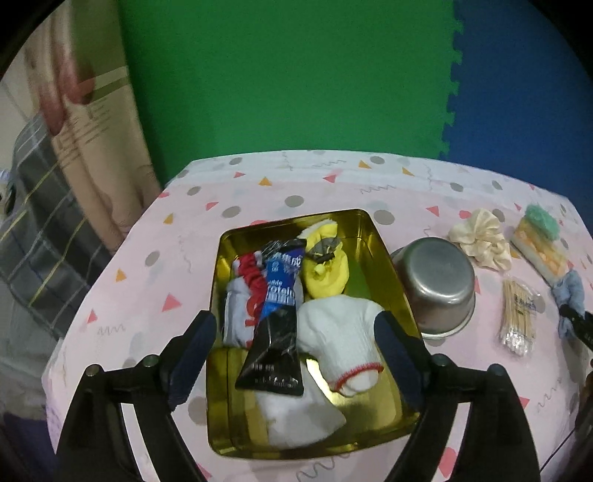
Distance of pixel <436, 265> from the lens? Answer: Approximately 20.6 centimetres
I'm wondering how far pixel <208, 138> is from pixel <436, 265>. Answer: Approximately 57.0 centimetres
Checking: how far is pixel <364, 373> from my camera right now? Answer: Approximately 15.2 centimetres
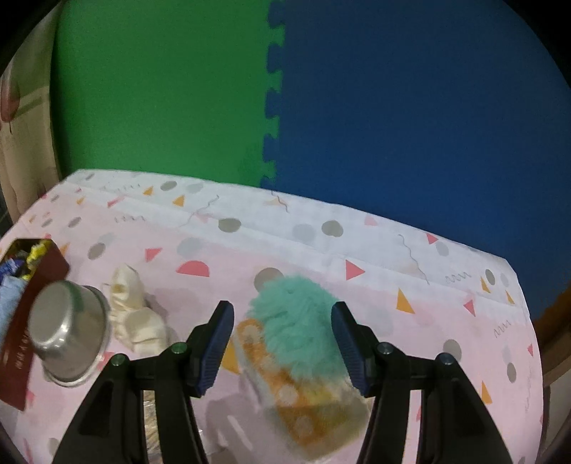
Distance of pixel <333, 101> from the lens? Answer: Approximately 24.9 centimetres
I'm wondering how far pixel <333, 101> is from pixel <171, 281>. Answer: Approximately 30.6 centimetres
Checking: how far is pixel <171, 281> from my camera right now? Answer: Approximately 21.4 centimetres
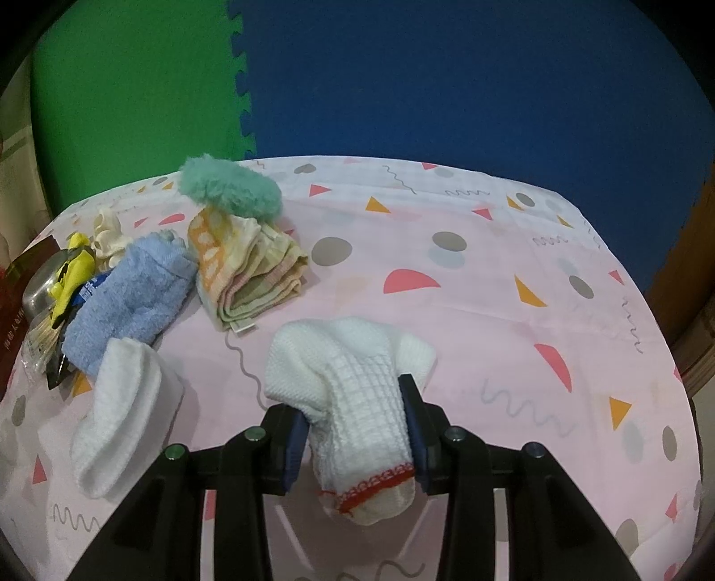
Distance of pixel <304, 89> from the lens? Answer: Approximately 30.7 centimetres
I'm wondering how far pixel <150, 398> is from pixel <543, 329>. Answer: Approximately 23.7 centimetres
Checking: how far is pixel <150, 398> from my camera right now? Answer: Approximately 9.3 centimetres
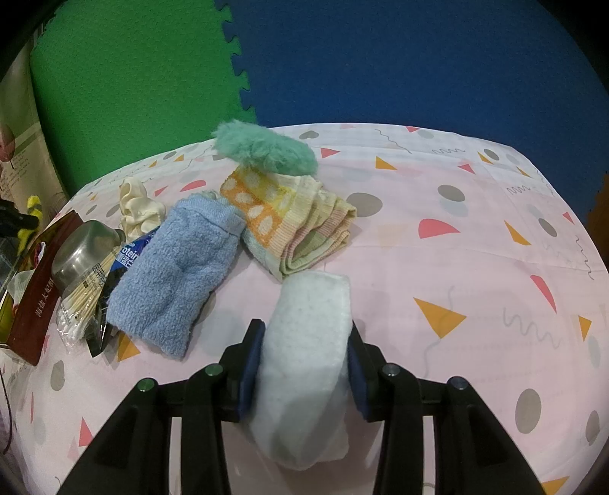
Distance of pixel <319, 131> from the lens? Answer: Approximately 33.0 centimetres
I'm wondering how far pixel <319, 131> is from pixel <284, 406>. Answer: Approximately 36.8 centimetres
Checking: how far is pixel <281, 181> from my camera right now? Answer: Approximately 15.7 centimetres
